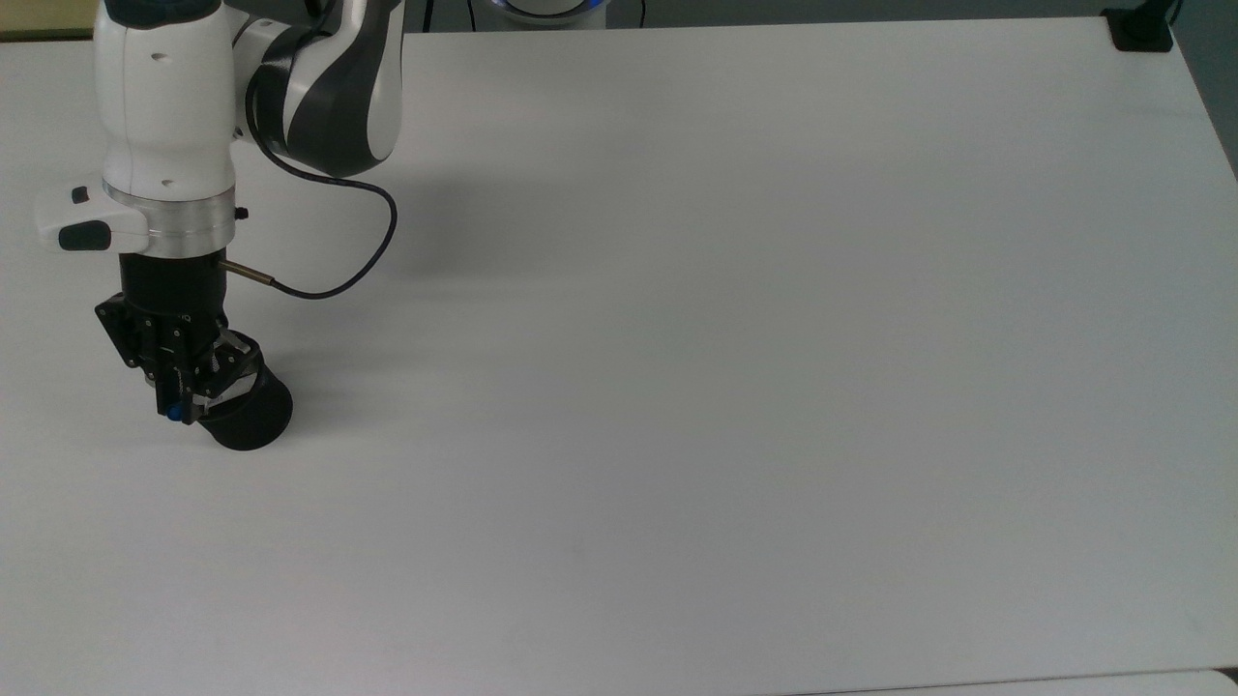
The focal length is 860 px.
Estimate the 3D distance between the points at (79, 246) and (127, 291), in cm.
6.1
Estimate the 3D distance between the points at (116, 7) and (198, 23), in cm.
4.7
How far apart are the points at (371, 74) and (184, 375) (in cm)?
29.6
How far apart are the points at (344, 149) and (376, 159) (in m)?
0.033
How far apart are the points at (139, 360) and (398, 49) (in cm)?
33.9
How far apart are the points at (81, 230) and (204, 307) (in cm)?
10.3
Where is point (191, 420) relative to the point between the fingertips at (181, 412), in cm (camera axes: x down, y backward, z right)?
0.6, 1.2, 1.5
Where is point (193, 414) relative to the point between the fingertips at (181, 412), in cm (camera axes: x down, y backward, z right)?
0.1, 1.3, 1.8
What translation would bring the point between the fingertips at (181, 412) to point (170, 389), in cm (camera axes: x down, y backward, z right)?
-2.1, 0.8, -0.5
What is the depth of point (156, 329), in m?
0.690
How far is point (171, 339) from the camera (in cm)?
68.6
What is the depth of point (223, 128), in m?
0.597
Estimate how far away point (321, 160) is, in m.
0.651
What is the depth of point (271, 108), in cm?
63.0
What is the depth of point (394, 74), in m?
0.657
